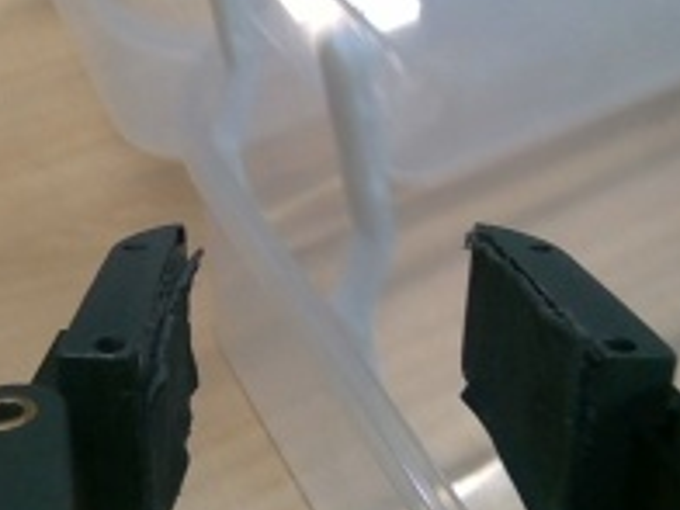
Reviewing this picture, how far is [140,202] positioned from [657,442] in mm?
248

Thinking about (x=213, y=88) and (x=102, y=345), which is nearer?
(x=102, y=345)

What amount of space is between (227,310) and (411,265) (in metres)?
0.073

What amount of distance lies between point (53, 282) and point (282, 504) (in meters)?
0.116

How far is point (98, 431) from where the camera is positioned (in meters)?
0.072

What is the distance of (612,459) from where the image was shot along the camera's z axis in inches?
3.10

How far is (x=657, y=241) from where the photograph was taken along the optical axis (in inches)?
12.29

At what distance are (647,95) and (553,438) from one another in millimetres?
321

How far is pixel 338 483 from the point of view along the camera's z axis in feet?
0.777

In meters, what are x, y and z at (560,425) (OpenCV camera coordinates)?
(0.022, 0.018, 0.081)

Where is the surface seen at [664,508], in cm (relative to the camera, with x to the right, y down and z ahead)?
(3.1, 2.4, 7.7)

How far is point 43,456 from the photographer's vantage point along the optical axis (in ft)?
0.199

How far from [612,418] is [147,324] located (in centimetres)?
4.7

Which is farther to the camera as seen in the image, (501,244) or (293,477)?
(293,477)

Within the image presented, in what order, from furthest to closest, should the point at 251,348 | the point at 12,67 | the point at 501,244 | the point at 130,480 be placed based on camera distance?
the point at 12,67 > the point at 251,348 > the point at 501,244 > the point at 130,480

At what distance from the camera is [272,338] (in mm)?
262

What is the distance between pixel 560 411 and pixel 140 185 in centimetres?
24.7

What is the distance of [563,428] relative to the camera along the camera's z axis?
8.1 cm

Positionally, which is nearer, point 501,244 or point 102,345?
point 102,345

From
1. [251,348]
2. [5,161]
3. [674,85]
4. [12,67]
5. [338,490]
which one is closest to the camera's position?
[338,490]

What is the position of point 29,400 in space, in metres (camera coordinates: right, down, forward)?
(-0.029, 0.014, 0.067)

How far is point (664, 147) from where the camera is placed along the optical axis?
13.60 inches

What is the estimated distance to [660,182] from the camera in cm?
33.2
